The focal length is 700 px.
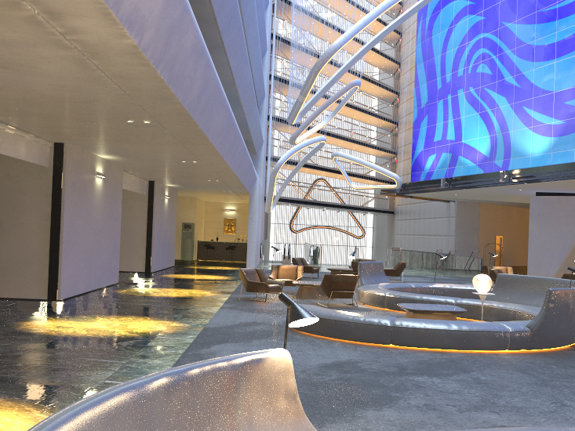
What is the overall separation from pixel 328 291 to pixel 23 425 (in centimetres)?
1080

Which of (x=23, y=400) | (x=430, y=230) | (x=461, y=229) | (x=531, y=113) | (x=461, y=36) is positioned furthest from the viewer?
(x=430, y=230)

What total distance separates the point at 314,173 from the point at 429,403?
45412mm

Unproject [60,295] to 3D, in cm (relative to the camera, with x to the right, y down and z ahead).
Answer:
(-492, 175, 1512)

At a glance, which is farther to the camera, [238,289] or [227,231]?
[227,231]

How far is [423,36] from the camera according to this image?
40599 mm

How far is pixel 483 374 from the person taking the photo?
8555 mm

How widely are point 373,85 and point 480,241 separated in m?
17.3

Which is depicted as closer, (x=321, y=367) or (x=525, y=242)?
(x=321, y=367)

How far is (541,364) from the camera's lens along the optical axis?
30.8ft

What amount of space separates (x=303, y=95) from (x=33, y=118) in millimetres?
14585

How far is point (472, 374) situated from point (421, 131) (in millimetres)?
32877

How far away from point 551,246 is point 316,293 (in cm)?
1857

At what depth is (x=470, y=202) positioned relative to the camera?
1801 inches

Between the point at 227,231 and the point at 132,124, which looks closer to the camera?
the point at 132,124

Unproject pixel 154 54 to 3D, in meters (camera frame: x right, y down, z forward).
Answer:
(-1.45, -1.75, 7.61)

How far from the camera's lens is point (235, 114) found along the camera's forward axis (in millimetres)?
30071

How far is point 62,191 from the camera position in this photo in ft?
49.8

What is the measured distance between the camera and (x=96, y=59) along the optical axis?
7.57 metres

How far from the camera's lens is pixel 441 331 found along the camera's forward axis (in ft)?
33.3

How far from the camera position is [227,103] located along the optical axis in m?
13.9

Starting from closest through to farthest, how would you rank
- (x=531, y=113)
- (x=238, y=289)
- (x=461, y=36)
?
(x=238, y=289)
(x=531, y=113)
(x=461, y=36)

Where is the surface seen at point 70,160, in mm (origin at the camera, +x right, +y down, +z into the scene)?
(-4806, -1226, 15524)
